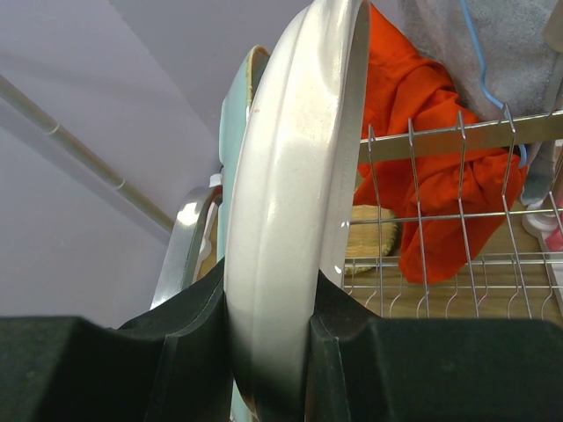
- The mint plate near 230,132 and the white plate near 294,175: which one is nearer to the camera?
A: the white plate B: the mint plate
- A: the white plate
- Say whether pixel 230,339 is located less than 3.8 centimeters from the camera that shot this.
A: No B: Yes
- A: No
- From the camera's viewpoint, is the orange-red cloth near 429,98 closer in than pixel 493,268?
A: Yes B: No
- A: Yes
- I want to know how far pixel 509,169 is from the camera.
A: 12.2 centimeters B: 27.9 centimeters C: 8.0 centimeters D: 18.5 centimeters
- B: 27.9 centimeters
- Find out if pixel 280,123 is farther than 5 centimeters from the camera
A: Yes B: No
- A: Yes
